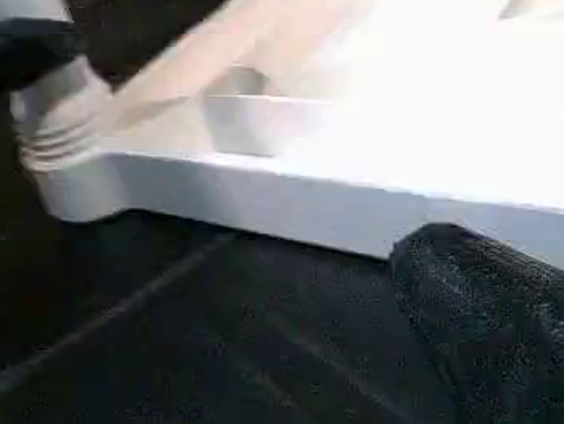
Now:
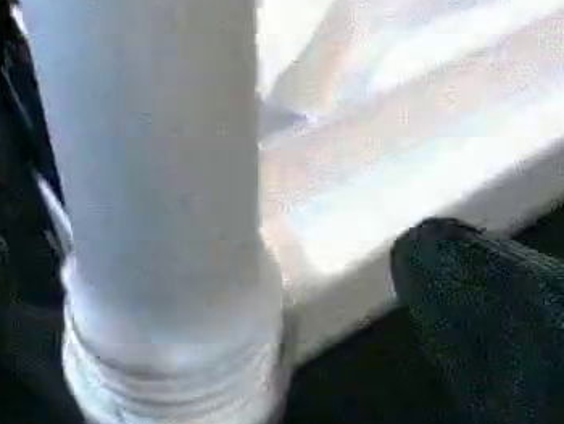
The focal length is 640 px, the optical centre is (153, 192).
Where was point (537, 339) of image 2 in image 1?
on the gripper
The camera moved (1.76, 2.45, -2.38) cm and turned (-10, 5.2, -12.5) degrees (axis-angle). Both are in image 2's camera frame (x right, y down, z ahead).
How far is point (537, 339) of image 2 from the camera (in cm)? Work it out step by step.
In image 1: it moves with the camera, so can't triangulate
Depth by eye ≈ 6.7 cm
